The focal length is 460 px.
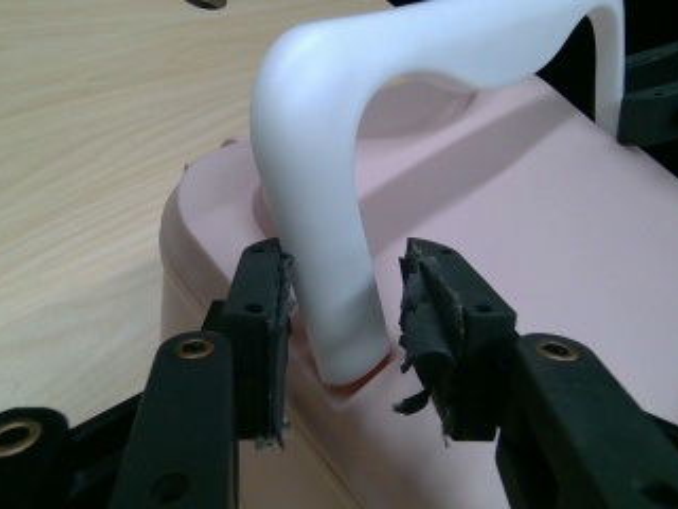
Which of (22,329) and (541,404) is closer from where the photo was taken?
(541,404)

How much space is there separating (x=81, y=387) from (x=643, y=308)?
0.246m

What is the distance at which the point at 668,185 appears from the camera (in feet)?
0.716

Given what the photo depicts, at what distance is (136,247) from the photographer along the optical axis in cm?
27.6

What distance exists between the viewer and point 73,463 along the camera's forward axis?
5.8cm

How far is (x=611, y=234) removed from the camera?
0.186 m

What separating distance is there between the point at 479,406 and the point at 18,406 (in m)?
0.227

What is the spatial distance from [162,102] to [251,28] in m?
0.161

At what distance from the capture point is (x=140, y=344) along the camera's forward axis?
0.243 metres

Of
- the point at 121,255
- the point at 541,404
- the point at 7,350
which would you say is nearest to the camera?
the point at 541,404

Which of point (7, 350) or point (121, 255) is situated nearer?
point (7, 350)

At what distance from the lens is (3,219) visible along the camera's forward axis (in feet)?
0.835

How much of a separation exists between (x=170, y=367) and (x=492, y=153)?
0.539ft

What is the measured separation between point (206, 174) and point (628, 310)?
14.9 centimetres

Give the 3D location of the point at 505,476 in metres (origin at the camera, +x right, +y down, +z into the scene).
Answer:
(0.026, 0.035, 0.074)

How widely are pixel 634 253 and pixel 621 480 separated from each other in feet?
0.525

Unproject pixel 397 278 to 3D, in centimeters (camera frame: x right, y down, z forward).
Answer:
(1.6, 0.7, 13.3)

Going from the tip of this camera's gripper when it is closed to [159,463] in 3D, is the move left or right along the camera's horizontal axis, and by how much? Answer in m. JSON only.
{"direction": "left", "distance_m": 0.021}

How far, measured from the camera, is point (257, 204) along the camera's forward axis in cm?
13.0

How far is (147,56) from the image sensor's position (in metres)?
0.383

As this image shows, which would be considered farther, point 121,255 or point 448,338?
point 121,255

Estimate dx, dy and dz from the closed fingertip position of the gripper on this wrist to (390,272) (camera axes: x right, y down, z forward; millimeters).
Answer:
(13, -2, 20)

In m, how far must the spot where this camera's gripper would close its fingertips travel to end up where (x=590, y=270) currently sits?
0.106

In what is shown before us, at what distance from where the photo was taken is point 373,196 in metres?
0.159

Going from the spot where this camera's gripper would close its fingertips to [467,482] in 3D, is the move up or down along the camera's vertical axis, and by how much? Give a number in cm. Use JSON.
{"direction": "down", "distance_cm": 3.8}

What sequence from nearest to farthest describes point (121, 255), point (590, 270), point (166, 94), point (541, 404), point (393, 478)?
1. point (541, 404)
2. point (393, 478)
3. point (590, 270)
4. point (121, 255)
5. point (166, 94)

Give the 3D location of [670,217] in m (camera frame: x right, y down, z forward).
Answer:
(0.141, -0.016, 0.205)
